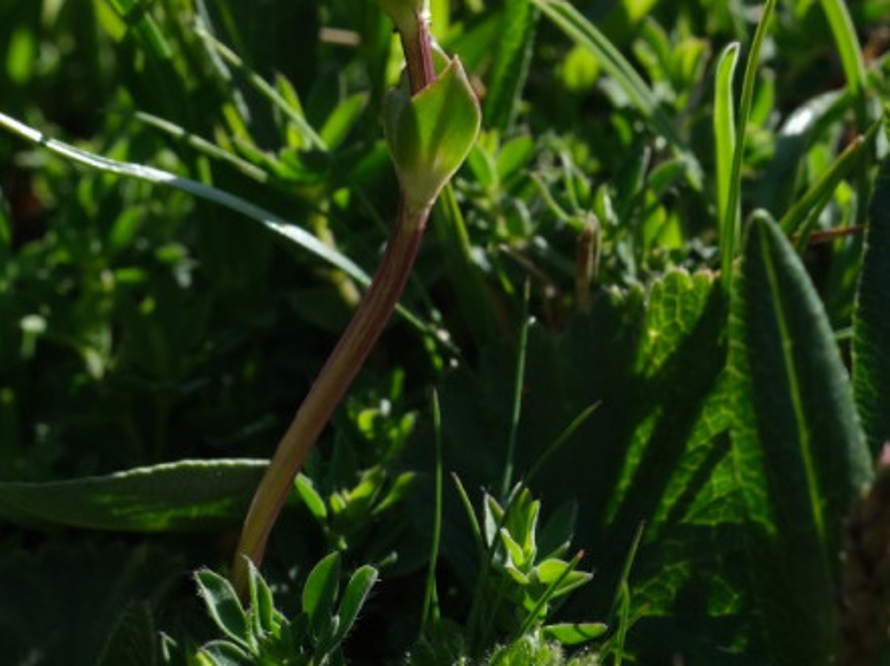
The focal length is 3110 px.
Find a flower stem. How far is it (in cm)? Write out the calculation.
Position in the image: (342, 356)
Opposite edges: (241, 594), (426, 25)
Span in pixels = √((426 - 241)² + (594 - 25)²) = 598 px
Real span ≈ 2.6 cm
Depth = focal length × real span / span in pixels = 3110 × 2.6 / 598 = 13.5 cm
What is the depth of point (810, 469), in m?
0.133
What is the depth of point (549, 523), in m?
0.140
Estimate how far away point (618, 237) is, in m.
0.156
